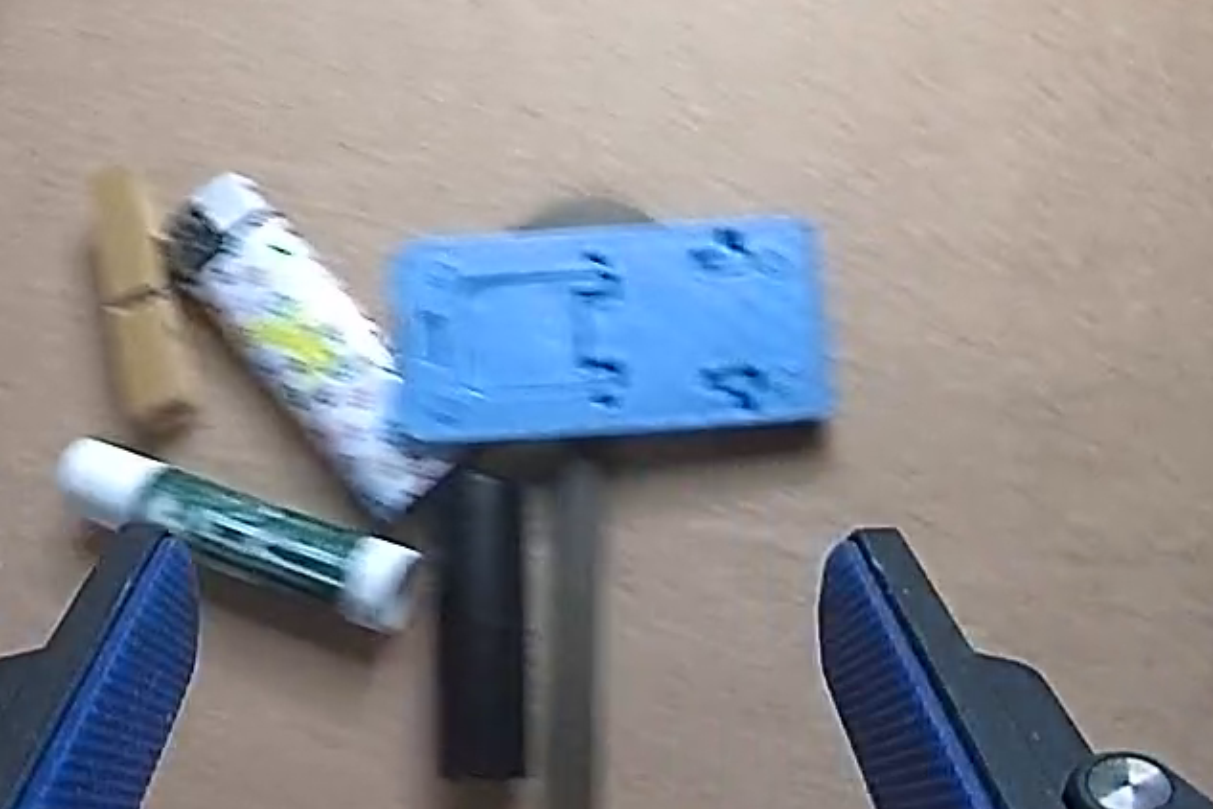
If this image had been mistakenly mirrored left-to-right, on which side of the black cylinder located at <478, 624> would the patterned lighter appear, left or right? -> right
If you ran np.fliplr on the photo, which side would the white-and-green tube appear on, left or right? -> right
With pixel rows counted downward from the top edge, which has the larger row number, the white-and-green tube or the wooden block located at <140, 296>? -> the white-and-green tube
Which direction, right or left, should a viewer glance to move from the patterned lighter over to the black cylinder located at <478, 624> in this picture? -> right
